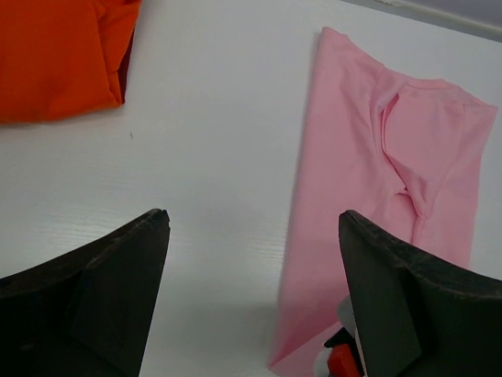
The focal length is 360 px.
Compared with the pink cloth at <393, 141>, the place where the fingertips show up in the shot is lower.
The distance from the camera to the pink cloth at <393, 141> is 0.459 metres.
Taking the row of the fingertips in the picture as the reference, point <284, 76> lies above it.
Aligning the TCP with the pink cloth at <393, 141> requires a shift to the right.
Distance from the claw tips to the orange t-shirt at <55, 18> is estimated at 0.310 metres.
